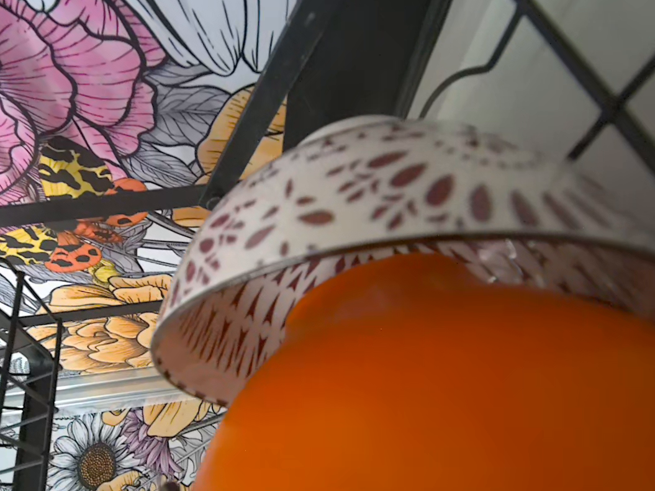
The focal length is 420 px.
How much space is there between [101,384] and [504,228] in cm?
61.8

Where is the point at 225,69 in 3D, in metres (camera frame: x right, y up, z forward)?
(-0.055, 0.086, 0.217)

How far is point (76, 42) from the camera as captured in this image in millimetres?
180

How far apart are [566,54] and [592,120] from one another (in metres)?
0.015

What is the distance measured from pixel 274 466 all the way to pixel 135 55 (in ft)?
0.653

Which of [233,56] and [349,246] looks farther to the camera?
[233,56]

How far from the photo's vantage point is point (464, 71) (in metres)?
0.137

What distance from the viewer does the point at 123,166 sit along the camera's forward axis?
250 millimetres

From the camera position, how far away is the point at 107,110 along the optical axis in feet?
0.701

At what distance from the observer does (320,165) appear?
0.245 ft

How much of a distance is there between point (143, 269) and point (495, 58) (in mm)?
317

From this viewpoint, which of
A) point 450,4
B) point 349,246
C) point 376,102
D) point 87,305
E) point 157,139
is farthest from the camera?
point 87,305

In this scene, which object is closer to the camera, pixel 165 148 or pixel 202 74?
pixel 202 74

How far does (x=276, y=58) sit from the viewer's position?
5.33 inches

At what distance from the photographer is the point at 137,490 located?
1.659 ft

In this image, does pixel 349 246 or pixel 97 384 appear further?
pixel 97 384

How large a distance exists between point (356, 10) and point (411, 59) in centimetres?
3.0

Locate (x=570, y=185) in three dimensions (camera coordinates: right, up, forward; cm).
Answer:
(3.4, 0.8, 7.2)

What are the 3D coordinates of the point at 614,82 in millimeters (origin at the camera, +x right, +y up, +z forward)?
(53, 29, 96)

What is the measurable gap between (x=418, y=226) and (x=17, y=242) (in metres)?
0.335

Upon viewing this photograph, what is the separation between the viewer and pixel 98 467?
1.663ft

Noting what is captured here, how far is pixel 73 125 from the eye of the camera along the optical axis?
0.214 metres

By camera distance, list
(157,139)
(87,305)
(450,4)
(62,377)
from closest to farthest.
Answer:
(450,4) < (157,139) < (87,305) < (62,377)
